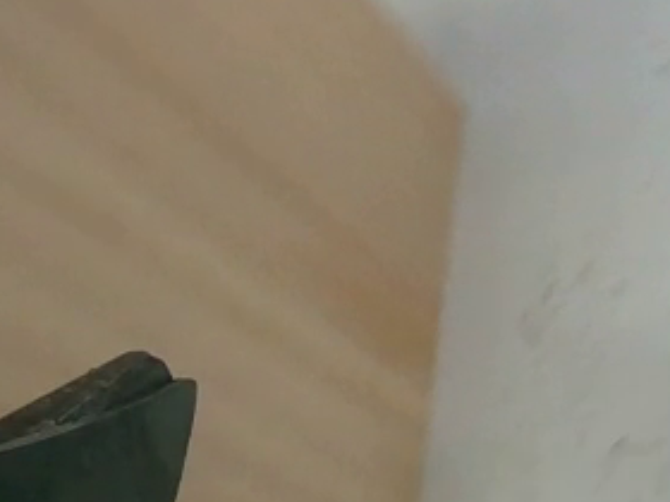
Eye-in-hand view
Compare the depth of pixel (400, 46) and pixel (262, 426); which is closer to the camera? pixel (262, 426)
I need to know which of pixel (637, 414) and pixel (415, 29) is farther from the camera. pixel (415, 29)
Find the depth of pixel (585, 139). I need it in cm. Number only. 33.6
